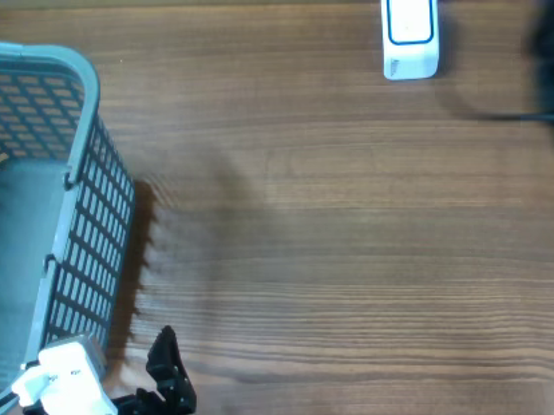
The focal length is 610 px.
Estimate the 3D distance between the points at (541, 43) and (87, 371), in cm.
55.0
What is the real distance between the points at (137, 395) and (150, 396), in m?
0.012
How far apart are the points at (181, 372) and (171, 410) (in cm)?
3.7
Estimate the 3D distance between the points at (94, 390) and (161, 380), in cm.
5.8
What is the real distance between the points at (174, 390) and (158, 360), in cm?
3.1
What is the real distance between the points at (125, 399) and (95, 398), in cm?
3.3
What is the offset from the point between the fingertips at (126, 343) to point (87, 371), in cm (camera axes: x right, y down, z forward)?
-4.0, 2.9, 0.0
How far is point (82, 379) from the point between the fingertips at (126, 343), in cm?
5.5
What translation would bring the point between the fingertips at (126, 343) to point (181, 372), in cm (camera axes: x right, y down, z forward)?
6.4, 2.4, -2.8
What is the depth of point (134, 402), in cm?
53.3
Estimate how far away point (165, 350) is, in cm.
57.4
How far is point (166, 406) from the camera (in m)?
0.575
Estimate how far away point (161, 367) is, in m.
0.547
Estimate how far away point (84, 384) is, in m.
0.618
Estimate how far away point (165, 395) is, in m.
0.565
